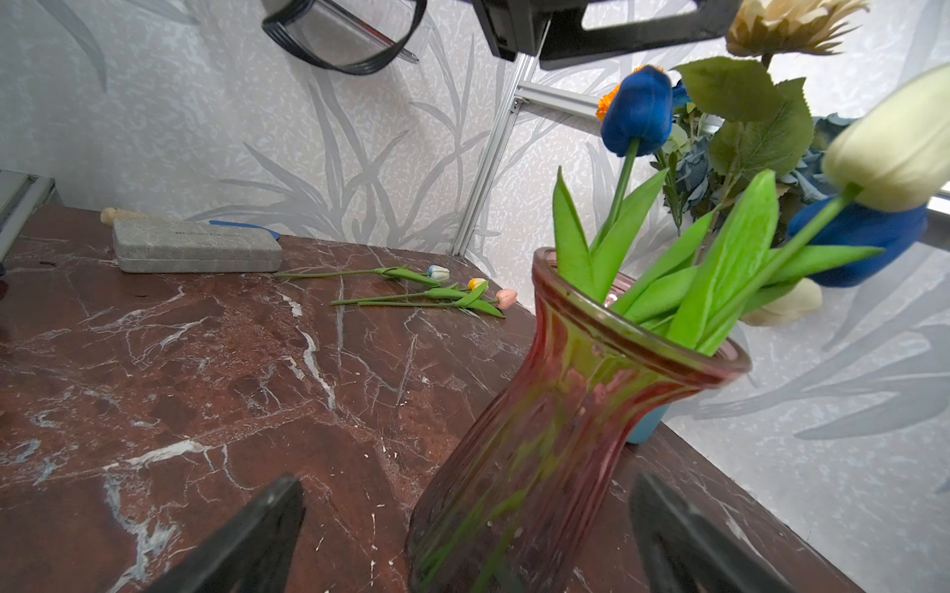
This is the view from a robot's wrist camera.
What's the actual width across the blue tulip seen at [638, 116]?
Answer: Roughly 33 mm.
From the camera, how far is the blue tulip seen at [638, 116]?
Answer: Roughly 171 mm.
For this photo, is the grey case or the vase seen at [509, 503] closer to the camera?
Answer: The vase.
